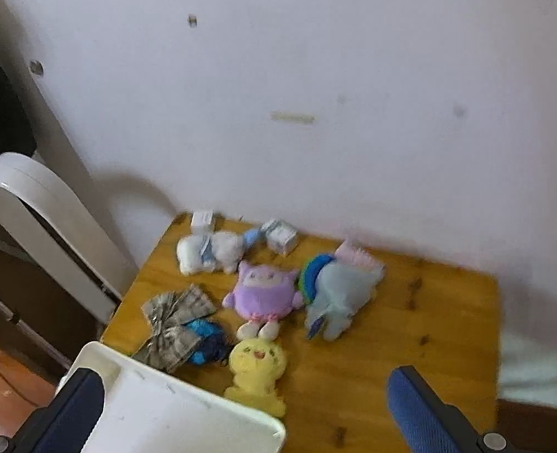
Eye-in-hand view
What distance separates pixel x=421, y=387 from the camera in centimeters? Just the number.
9.2
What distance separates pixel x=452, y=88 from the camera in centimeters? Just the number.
36.6
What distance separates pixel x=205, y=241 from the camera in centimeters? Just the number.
57.6
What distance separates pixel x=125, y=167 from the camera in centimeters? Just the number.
67.6
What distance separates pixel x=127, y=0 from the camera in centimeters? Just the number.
38.9
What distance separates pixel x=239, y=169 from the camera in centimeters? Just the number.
59.0
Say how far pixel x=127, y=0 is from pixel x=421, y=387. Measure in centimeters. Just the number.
55.6
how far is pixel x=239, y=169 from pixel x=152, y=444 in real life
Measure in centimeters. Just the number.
46.6
